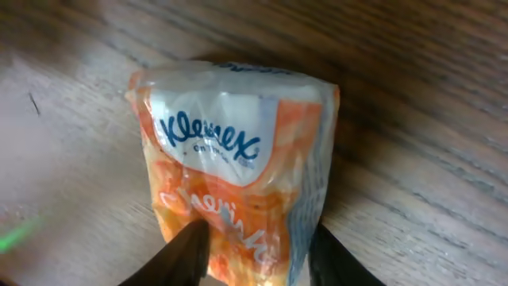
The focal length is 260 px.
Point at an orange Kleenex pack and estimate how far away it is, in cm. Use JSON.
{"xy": [239, 118], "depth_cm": 6.2}
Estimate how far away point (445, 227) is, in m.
0.08
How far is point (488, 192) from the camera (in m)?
0.07
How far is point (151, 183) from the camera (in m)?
0.09
